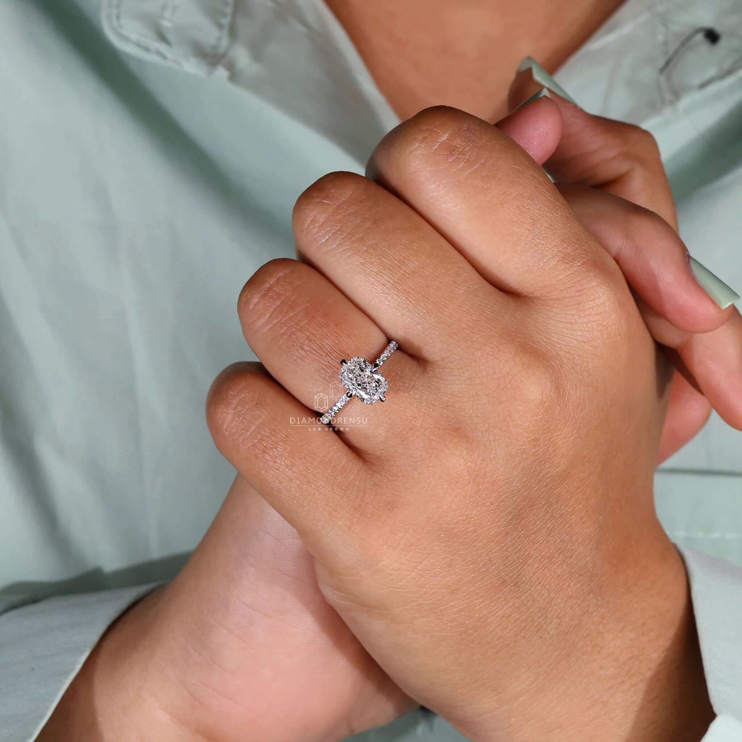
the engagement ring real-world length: 1.9 cm.
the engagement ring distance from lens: 18.6 cm.
